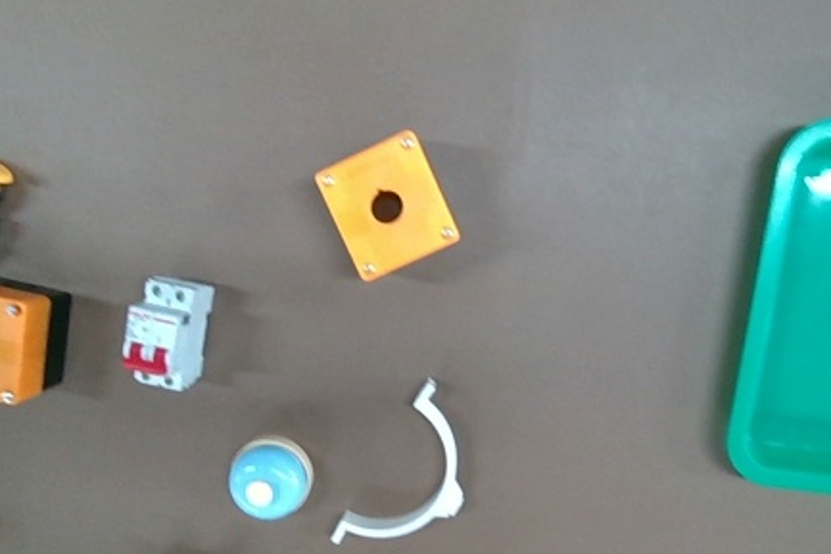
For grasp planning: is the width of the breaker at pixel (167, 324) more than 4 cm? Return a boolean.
true
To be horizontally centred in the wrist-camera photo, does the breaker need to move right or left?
right
